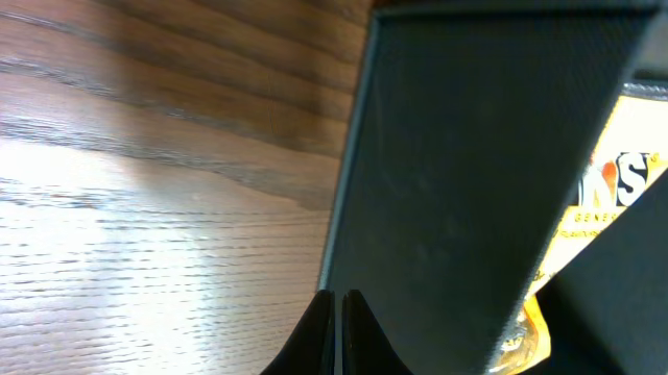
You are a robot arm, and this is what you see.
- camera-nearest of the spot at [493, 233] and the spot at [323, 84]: the spot at [493, 233]
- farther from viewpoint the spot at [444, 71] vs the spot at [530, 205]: the spot at [444, 71]
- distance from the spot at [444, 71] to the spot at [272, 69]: 54 millimetres
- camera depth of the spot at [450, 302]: 86 millimetres
